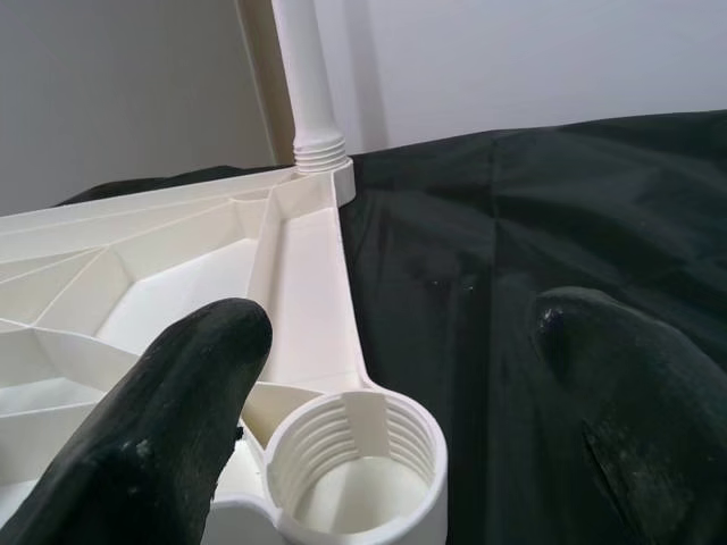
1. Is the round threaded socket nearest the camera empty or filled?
It is empty.
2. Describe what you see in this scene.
A white plastic piece with ribs and round threaded sockets at its corners lies on a dark, wrinkled covering. A white post stands in the far corner, and an open socket is close to the camera. Two dark gripper fingers reach in from the bottom, with pale walls in the background.
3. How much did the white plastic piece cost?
The photo doesn't show a price, so I can't tell what it cost.
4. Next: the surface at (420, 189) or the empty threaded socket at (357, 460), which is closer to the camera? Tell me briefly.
The empty threaded socket at (357, 460).
